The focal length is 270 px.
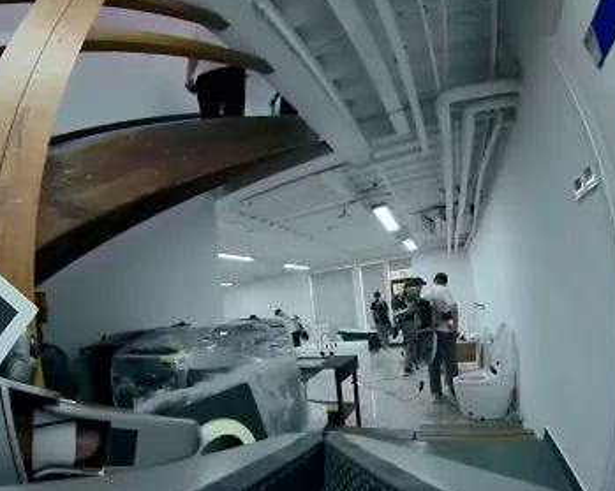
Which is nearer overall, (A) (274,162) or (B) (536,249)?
(B) (536,249)

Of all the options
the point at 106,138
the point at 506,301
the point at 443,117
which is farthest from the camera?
the point at 506,301

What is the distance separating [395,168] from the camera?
2.872m

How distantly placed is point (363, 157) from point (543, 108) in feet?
4.643

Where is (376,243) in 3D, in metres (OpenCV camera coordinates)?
(1.166, -0.049, 4.491)

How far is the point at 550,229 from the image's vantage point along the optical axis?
1.201 meters

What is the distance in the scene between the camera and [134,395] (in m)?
0.709

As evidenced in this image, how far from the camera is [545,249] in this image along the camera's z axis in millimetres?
1306

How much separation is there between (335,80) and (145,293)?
1.976 metres

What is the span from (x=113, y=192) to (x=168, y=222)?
1.649 m

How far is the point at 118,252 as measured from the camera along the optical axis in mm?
1669

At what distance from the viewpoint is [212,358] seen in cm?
71.8

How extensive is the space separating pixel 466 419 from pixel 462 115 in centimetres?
273.0

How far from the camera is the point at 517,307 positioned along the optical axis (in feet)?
6.565

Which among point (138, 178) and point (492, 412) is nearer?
point (138, 178)

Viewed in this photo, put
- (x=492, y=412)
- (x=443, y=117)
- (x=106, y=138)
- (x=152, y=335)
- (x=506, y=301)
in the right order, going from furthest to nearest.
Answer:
(x=506, y=301) > (x=492, y=412) > (x=443, y=117) > (x=152, y=335) > (x=106, y=138)

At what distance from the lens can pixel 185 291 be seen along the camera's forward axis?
2.130 m

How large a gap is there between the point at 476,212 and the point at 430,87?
2.219 metres

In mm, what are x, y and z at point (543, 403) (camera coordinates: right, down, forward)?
(1644, 1012, 1224)

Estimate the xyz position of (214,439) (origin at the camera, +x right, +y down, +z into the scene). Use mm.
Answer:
(-71, 136, 155)

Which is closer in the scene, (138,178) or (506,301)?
(138,178)

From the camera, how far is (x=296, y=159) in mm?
2339

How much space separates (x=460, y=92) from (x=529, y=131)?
0.464 metres
